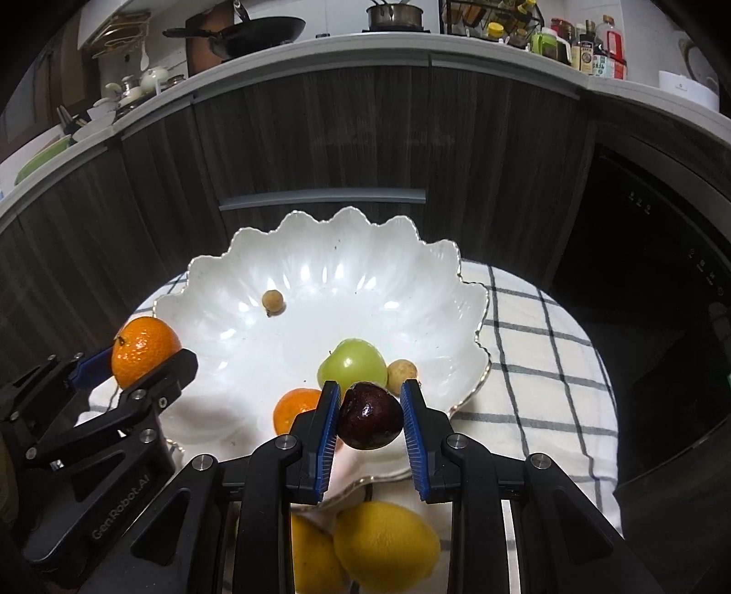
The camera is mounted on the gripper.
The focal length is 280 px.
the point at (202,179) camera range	25.2 inches.
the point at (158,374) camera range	4.0 inches.
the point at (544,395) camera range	8.1 inches.
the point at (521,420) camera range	7.6 inches.
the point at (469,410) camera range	8.1 inches.
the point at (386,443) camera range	4.2 inches.
